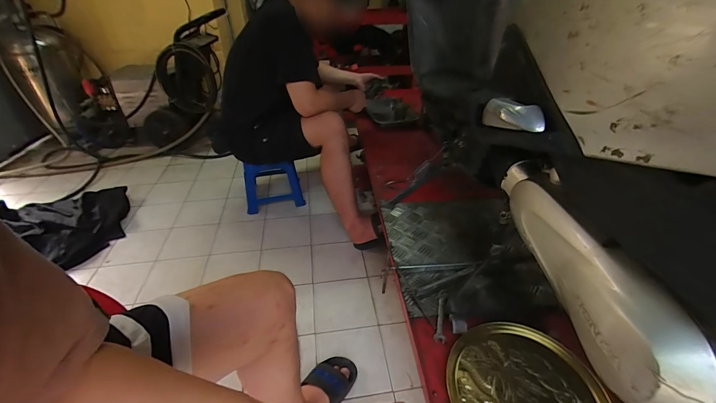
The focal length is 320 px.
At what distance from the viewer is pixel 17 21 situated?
69.62 inches

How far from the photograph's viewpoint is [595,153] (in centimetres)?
33.0

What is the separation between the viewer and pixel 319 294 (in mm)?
1126

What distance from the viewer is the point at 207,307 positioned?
436 mm

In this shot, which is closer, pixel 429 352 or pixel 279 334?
pixel 279 334

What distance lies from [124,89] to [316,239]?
5.124ft

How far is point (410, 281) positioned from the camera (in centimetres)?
74.0

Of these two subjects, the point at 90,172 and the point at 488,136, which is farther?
the point at 90,172

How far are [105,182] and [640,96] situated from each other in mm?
2184

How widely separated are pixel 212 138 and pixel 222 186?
1.543 feet

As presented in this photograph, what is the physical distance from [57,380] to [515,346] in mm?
668

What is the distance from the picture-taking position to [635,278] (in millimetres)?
354

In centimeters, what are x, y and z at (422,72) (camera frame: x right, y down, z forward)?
(21.7, -43.4, 108.4)

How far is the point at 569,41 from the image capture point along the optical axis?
334mm

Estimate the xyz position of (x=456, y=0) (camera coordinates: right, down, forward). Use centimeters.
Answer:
(29.7, -60.1, 96.6)

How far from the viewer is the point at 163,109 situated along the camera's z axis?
191.2 cm

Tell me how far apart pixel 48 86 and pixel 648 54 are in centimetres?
269.8

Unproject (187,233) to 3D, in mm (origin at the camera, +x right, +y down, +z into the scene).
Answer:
(-742, 137, 1400)

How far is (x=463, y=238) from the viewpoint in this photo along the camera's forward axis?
2.859ft

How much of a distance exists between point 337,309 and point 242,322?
67.3cm

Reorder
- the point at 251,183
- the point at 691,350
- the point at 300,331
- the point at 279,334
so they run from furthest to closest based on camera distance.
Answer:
1. the point at 251,183
2. the point at 300,331
3. the point at 279,334
4. the point at 691,350

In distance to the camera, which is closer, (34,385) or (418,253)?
(34,385)

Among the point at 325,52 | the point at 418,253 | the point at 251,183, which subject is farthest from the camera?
the point at 325,52
